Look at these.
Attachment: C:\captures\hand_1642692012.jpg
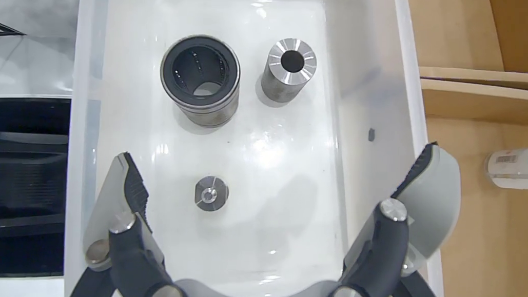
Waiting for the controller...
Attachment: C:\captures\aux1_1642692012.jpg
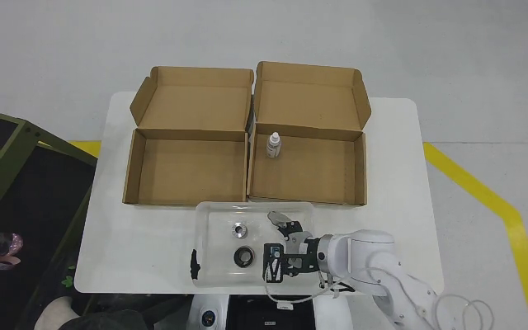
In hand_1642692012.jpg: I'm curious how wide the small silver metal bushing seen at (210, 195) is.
2.5 cm

